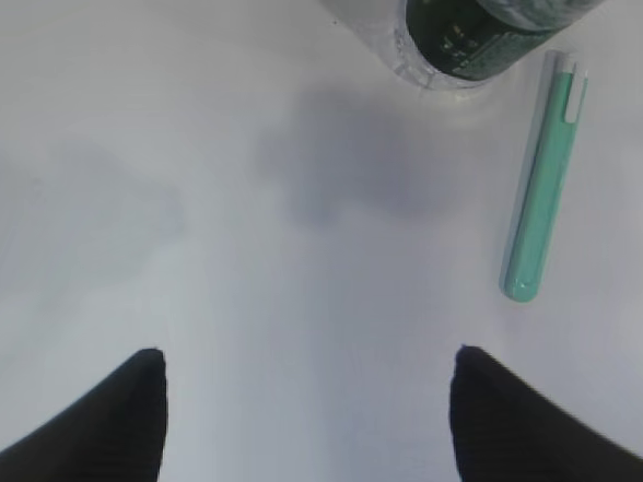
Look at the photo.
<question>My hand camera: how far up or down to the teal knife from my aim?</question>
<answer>6 mm up relative to the gripper axis.</answer>
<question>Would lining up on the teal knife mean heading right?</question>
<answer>Yes.</answer>
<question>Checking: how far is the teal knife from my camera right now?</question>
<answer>Close to 270 mm.</answer>
